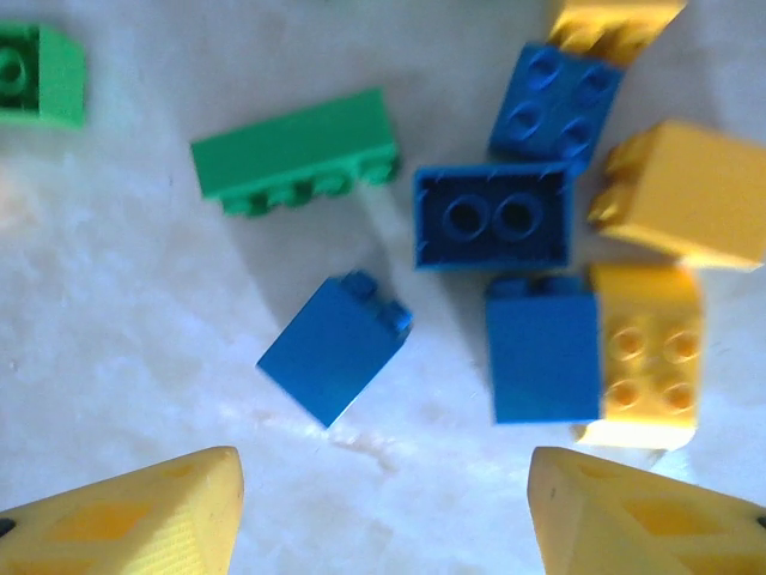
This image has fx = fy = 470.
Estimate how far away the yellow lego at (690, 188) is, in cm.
12.8
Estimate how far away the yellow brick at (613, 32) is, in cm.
12.8
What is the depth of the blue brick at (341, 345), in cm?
14.7
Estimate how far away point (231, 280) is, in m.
0.184
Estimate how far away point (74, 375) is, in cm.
19.8
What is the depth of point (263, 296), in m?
0.183
